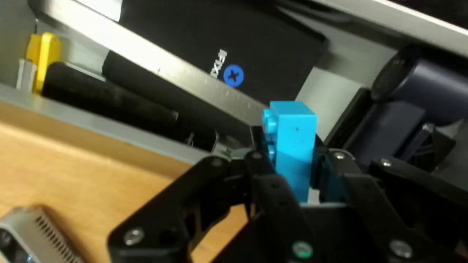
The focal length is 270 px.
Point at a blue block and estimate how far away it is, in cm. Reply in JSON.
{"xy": [296, 153], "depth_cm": 14.5}
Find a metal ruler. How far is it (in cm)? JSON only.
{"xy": [157, 63], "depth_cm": 28.4}
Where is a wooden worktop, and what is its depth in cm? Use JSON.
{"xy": [84, 175], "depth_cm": 18.9}
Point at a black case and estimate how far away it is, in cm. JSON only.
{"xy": [245, 40], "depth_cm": 27.6}
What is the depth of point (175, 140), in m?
0.306
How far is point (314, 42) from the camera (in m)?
0.266
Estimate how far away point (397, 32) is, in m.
0.232
